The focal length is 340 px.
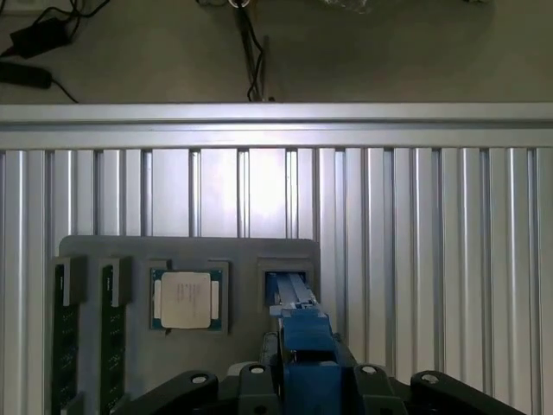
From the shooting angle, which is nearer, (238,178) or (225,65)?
(238,178)

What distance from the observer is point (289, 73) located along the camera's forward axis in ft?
3.669

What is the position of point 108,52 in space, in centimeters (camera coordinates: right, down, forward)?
(-55.8, -53.0, 112.2)

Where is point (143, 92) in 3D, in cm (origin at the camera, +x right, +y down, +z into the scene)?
(-43.8, -39.6, 112.2)

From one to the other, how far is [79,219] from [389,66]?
1120 mm

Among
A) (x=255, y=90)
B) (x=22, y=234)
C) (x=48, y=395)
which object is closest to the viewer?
(x=48, y=395)

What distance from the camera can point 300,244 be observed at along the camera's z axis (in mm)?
269

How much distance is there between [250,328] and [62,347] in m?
0.138

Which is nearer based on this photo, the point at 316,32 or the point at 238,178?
the point at 238,178

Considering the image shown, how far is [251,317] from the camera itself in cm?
26.4

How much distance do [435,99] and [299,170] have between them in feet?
3.435

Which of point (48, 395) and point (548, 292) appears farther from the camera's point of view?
point (548, 292)

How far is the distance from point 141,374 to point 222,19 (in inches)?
45.77

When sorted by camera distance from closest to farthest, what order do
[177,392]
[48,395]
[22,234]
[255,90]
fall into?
[177,392], [48,395], [22,234], [255,90]

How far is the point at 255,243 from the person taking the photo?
268 millimetres

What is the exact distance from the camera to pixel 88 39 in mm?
1120

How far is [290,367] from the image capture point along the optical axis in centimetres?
11.3

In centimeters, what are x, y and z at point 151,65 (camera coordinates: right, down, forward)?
(-41.4, -48.7, 112.5)

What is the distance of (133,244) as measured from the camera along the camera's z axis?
265 millimetres

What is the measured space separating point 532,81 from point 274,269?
132.6cm

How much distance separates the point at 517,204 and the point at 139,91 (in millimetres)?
1135

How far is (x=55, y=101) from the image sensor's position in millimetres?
1115

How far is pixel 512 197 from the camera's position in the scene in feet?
0.917
